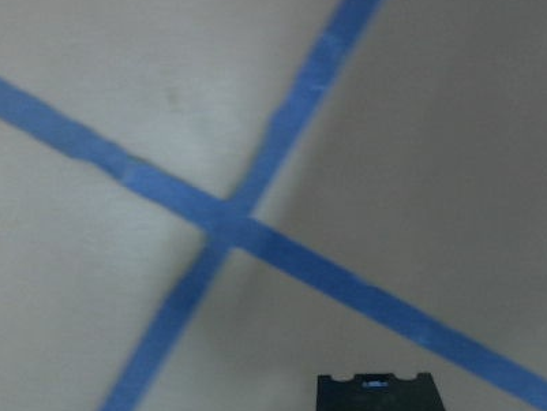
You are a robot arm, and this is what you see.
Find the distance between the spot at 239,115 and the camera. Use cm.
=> 18.4 cm, roughly.
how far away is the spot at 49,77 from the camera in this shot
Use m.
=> Maybe 0.182 m.
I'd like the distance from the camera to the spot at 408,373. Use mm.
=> Maybe 199 mm.
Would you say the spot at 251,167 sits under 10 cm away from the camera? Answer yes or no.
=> No
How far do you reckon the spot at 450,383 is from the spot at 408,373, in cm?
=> approx 1.5 cm
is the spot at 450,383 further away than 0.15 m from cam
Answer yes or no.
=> Yes
